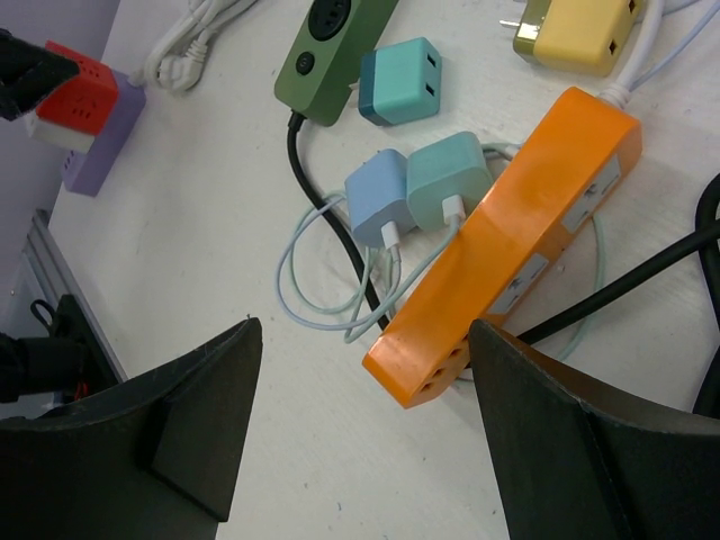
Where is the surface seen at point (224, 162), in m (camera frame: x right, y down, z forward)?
(-0.130, -0.103, 0.396)

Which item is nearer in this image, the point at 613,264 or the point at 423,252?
the point at 613,264

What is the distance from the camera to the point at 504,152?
0.23m

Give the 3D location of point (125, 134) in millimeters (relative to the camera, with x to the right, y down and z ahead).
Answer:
(-283, -166, 509)

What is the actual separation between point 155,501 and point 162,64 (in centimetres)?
43.7

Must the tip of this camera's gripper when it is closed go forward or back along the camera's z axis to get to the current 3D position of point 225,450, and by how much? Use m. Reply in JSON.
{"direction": "back", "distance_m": 0.035}

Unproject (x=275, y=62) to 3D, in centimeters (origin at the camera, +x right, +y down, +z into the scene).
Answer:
(-7.8, -17.8, 36.5)

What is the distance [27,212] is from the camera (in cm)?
65.8

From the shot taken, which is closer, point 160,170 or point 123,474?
point 123,474

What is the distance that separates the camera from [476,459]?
0.24 m

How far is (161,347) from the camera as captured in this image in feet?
1.43

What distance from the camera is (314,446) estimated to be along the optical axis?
309 mm

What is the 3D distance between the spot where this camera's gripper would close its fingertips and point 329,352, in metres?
0.16

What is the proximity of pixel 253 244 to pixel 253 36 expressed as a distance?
186 millimetres

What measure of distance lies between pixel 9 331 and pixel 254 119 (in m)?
0.63

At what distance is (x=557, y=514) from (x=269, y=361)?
285 millimetres

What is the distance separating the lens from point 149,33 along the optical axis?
0.50 metres

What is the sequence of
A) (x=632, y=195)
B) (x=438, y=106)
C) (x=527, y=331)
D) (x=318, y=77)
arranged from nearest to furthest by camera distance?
(x=632, y=195), (x=527, y=331), (x=438, y=106), (x=318, y=77)

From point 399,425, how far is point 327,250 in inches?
5.04

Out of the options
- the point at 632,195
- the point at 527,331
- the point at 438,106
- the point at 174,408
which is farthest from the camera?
the point at 438,106

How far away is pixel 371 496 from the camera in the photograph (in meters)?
0.28

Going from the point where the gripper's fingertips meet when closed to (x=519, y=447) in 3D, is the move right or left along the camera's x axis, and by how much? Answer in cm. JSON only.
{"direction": "right", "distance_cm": 3.6}

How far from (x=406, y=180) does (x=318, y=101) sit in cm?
10.7

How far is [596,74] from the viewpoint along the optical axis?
211 mm

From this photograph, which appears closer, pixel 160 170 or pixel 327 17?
pixel 327 17

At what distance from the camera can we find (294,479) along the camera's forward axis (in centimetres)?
31.7

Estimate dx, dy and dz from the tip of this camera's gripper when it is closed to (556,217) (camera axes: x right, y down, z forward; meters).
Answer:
(0.076, -0.041, 0.025)
